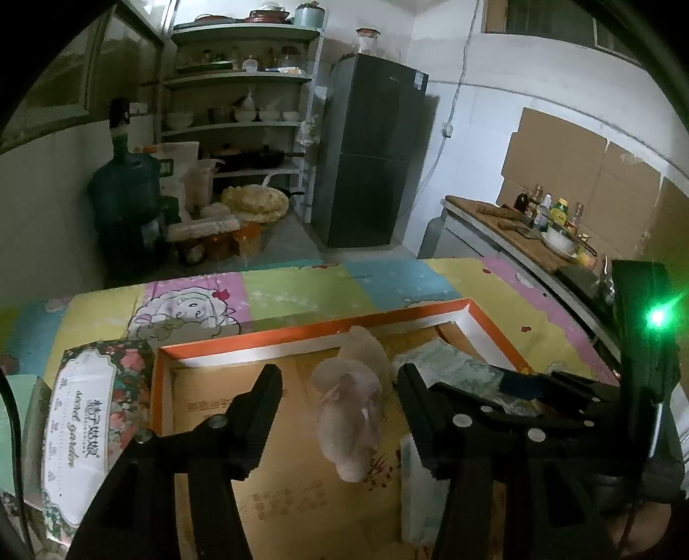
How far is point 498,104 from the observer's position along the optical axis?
106.1 centimetres

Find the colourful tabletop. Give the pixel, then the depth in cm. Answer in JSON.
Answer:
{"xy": [301, 289], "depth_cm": 29.0}

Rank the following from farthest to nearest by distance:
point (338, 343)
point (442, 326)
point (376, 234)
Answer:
point (376, 234)
point (442, 326)
point (338, 343)

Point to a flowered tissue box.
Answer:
[81, 435]

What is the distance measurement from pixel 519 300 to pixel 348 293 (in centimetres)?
27.4

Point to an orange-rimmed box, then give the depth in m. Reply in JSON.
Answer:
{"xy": [258, 343], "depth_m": 0.189}

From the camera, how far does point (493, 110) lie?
1.11 m

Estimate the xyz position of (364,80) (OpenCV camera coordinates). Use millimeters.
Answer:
(139, -1356, 1200)

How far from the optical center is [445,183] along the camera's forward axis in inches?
66.16

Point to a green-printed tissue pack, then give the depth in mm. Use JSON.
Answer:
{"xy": [448, 366], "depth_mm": 176}

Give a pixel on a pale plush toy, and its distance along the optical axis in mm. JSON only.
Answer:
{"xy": [351, 414], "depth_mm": 119}

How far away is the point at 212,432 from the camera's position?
2.73 inches

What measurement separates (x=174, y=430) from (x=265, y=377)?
0.11 m

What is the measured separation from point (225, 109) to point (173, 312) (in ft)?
5.71

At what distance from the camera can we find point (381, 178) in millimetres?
1767

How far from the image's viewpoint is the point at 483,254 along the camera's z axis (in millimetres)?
939

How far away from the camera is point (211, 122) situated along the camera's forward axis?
51.01 inches

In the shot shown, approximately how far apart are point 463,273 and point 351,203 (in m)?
1.57

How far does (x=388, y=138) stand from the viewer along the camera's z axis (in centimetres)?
155.4

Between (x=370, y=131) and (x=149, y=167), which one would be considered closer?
(x=149, y=167)

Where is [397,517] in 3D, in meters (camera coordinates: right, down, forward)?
(0.035, 0.135, 0.121)
